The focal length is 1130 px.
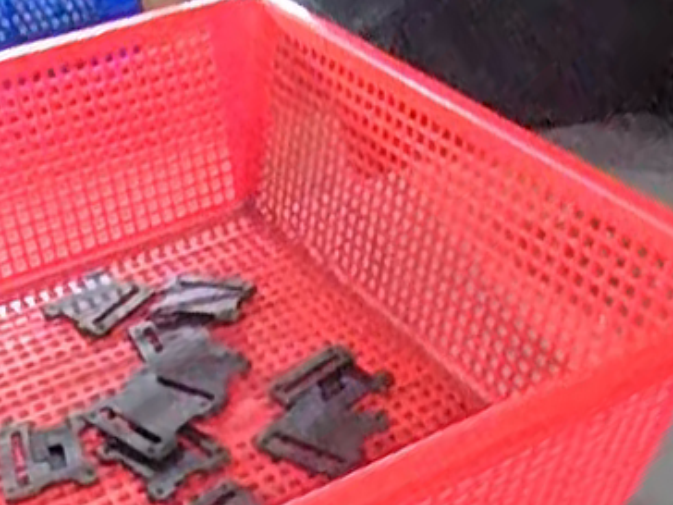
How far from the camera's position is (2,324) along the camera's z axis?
602mm

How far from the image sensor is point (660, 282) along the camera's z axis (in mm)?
459

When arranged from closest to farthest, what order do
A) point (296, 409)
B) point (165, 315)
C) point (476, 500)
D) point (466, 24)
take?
point (476, 500)
point (296, 409)
point (165, 315)
point (466, 24)

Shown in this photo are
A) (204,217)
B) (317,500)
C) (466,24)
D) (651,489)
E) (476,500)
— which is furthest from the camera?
(466,24)

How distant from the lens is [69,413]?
541mm

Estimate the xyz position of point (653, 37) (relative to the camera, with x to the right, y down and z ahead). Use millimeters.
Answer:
(225, -152, 840)

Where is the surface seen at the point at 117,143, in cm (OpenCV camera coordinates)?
(-12.7, -6.3, 65.4)

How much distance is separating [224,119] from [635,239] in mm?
305

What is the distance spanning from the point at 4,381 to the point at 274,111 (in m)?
0.242

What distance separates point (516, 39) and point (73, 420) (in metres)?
0.427

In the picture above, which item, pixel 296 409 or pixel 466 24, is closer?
pixel 296 409

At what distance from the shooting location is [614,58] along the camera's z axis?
0.840 metres

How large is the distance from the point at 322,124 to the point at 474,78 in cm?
16.7

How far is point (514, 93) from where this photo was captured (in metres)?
0.822

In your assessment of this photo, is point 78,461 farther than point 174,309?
No

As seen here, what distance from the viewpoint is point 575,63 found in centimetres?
82.8

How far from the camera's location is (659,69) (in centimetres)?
85.5

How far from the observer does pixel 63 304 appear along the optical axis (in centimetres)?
61.5

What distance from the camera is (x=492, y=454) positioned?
356mm

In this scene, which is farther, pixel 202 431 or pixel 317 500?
pixel 202 431

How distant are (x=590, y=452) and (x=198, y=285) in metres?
0.278

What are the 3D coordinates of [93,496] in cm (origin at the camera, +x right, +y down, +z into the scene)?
(-10.9, 10.9, 49.3)

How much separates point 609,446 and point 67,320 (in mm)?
307
